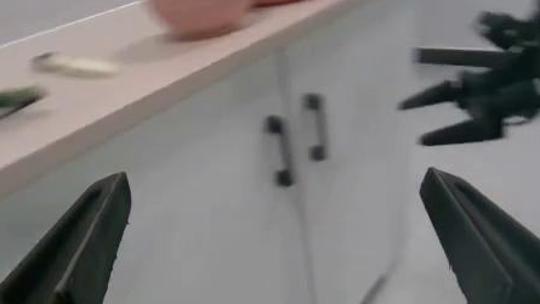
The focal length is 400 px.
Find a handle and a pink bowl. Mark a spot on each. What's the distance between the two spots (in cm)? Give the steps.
Handle: pixel (276, 123), depth: about 52.1 cm
Pink bowl: pixel (199, 4), depth: about 45.9 cm
Difference across the image: about 15.7 cm
Depth difference = 52.1 - 45.9 = 6.2 cm
Distance = sqrt(difference across the image^2 + depth difference^2) = sqrt(15.7^2 + 6.2^2) = 16.9 cm
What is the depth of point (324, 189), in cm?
66.7
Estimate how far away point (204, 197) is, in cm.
46.3
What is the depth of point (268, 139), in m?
0.523
